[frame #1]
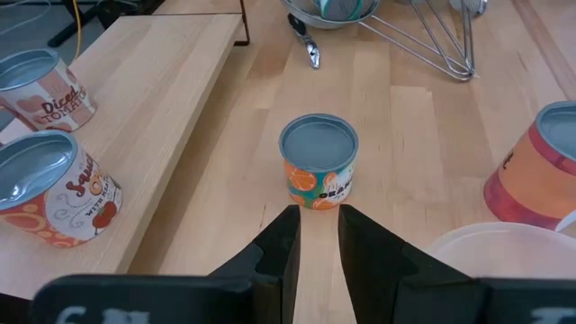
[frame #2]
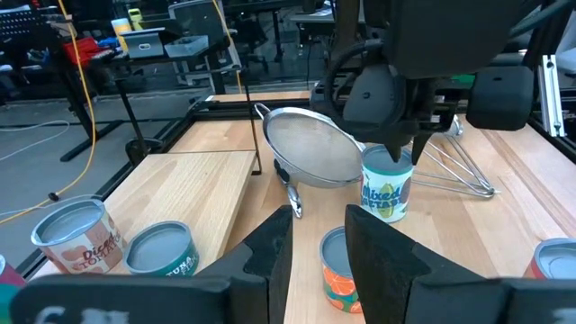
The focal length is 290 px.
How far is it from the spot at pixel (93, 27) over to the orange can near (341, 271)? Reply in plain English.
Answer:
The distance separating the spot at pixel (93, 27) and the orange can near (341, 271) is roughly 2716 mm.
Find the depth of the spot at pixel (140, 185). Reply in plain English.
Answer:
The picture puts the spot at pixel (140, 185) at a depth of 428 mm.
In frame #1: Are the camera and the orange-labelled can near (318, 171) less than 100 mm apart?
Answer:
no
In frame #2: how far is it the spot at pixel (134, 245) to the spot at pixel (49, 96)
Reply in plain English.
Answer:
The direct distance between the spot at pixel (134, 245) and the spot at pixel (49, 96) works out to 4292 mm.
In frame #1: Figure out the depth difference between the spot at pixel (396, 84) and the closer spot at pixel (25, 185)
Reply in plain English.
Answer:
Depth-wise, the spot at pixel (396, 84) exceeds the spot at pixel (25, 185) by 183 mm.
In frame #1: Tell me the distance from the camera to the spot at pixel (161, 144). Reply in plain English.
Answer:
The spot at pixel (161, 144) is at a depth of 267 mm.
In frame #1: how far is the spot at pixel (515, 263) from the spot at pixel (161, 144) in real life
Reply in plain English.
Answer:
The spot at pixel (515, 263) lies at a distance from the spot at pixel (161, 144) of about 295 mm.
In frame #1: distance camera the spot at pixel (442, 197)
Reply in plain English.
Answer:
The z-distance from the camera to the spot at pixel (442, 197) is 262 mm.
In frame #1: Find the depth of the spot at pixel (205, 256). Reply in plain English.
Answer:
The z-distance from the camera to the spot at pixel (205, 256) is 244 mm.
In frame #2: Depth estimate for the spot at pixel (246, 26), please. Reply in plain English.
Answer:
The camera's distance to the spot at pixel (246, 26) comes out to 3287 mm.
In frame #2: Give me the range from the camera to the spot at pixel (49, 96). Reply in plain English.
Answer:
The spot at pixel (49, 96) lies at roughly 3464 mm from the camera.
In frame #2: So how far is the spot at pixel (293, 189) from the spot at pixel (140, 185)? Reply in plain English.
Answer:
The distance separating the spot at pixel (293, 189) and the spot at pixel (140, 185) is roughly 226 mm.
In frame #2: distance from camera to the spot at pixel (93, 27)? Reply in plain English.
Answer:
Looking through the camera, the spot at pixel (93, 27) is about 2192 mm away.
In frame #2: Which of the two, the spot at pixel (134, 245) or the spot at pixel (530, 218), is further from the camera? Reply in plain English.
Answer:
Out of the spot at pixel (134, 245) and the spot at pixel (530, 218), the one further from the camera is the spot at pixel (530, 218).
